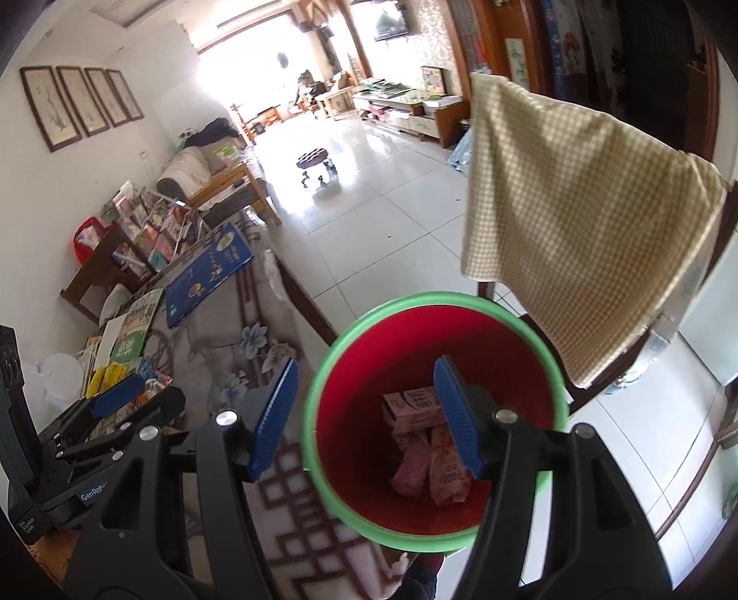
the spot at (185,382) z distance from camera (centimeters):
39.5
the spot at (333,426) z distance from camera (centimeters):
27.7
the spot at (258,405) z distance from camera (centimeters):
8.4
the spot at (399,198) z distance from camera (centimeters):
187.2
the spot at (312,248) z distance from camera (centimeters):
179.7
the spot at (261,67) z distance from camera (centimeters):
361.8
